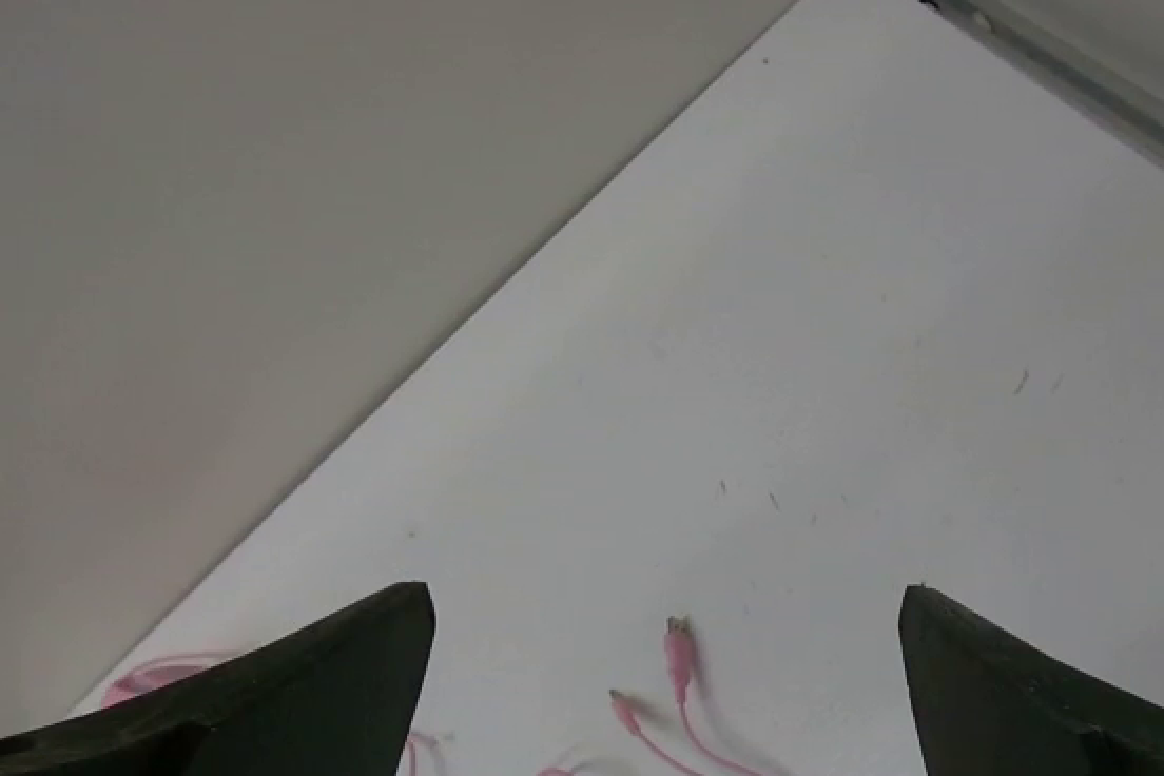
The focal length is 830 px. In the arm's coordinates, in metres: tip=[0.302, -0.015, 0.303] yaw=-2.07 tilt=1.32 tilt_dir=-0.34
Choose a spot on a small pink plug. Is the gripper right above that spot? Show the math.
Small pink plug: at (682, 658)
Where the gripper would land: (1031, 754)
Offset right in the image ~ -0.181 m
Offset up in the image ~ 0.062 m
Image right, in the arm's axes = (cos(yaw), sin(yaw)) = (cos(-2.07), sin(-2.07)) = (-0.479, -0.878)
Image up, in the arm's axes = (-sin(yaw), cos(yaw)) = (0.878, -0.479)
Move = offset right * image right + offset up * image up = -0.181 * (-0.479, -0.878) + 0.062 * (0.878, -0.479) = (0.141, 0.129) m
New position = tip + move = (0.302, -0.015) + (0.141, 0.129) = (0.443, 0.114) m
Length of the move = sqrt(0.141**2 + 0.129**2) = 0.191 m
Lined up (within 0.02 m)? 0.191 >= 0.02, so no
